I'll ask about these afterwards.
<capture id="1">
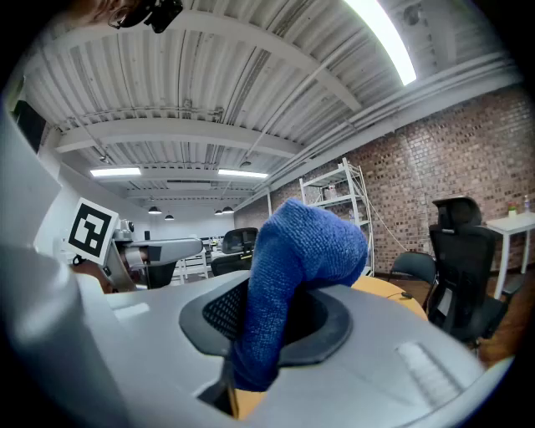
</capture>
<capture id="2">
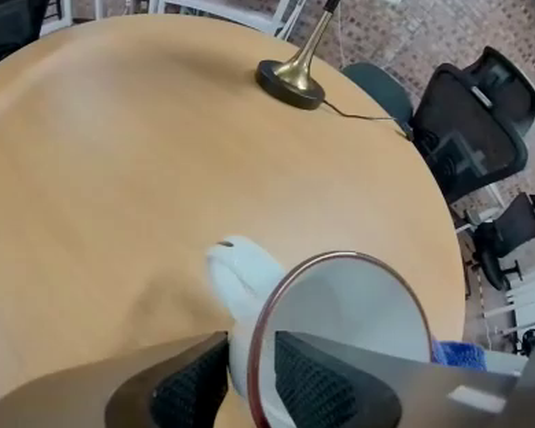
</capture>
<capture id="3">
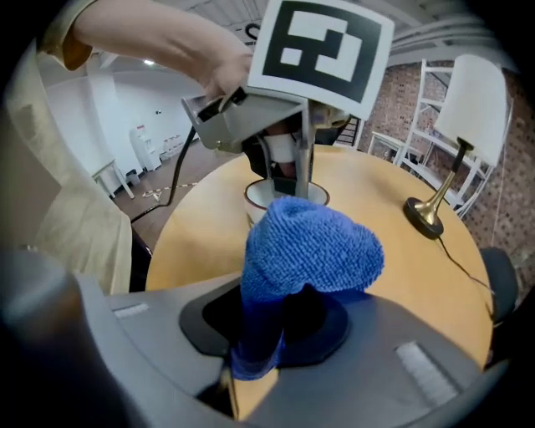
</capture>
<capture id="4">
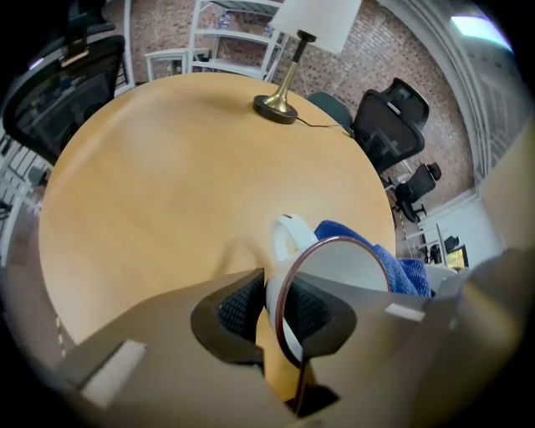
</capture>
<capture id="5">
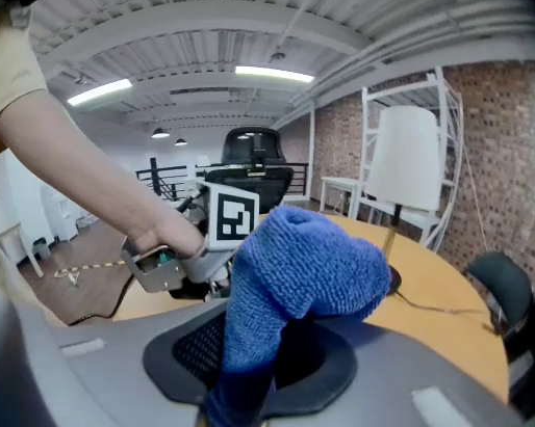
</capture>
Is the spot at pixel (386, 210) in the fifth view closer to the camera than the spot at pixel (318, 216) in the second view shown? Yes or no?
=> No
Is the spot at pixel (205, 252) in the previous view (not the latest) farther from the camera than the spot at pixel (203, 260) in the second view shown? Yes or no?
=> No
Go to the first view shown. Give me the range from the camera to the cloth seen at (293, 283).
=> 0.2 ft
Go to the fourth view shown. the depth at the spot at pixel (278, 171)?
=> 0.7 ft
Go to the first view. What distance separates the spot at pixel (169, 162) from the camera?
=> 8.5 ft
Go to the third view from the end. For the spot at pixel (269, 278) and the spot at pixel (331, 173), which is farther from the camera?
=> The spot at pixel (331, 173)
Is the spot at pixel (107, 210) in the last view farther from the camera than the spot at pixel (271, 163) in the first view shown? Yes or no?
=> No
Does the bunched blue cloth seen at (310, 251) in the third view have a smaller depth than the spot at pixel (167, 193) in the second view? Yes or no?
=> Yes
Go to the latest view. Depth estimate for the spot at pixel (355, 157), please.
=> 9.0 ft
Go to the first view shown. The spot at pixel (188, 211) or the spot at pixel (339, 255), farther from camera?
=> The spot at pixel (188, 211)
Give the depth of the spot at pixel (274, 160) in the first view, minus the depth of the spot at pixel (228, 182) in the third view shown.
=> 10.0 ft
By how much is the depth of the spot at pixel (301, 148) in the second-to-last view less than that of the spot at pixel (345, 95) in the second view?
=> 0.7 ft
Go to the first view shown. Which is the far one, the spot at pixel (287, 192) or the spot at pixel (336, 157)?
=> The spot at pixel (287, 192)
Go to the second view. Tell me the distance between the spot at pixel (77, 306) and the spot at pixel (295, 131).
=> 1.0 ft
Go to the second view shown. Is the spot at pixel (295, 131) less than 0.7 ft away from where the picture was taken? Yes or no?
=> No
